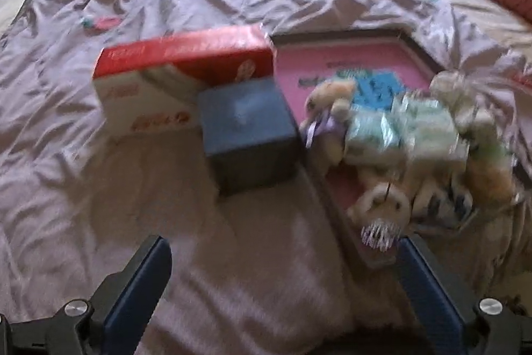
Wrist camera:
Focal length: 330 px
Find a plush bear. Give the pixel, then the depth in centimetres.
(x=328, y=100), 29.4cm
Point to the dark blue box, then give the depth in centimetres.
(x=249, y=134), 25.8cm
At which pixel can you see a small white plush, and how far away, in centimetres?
(x=378, y=207), 24.1cm
